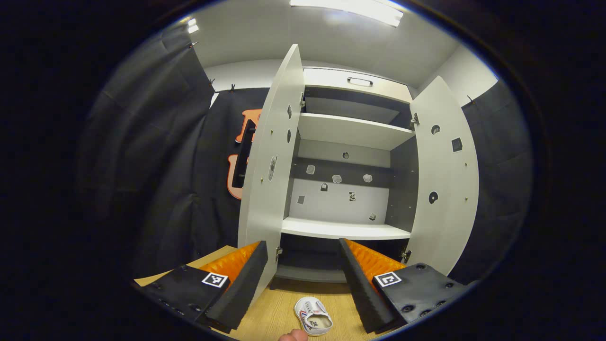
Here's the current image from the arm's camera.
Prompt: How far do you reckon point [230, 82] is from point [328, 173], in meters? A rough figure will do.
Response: 1.31 metres.

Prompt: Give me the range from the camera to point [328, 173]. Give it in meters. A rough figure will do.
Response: 0.72 metres.

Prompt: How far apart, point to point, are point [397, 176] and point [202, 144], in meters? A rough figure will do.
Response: 1.12 metres.

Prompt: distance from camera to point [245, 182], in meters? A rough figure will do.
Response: 0.19 metres.

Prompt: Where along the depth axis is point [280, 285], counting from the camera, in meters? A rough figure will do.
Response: 0.44 metres.

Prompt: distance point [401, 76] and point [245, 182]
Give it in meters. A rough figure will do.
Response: 2.24 metres.

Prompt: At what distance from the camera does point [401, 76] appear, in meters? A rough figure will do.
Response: 1.22 metres.

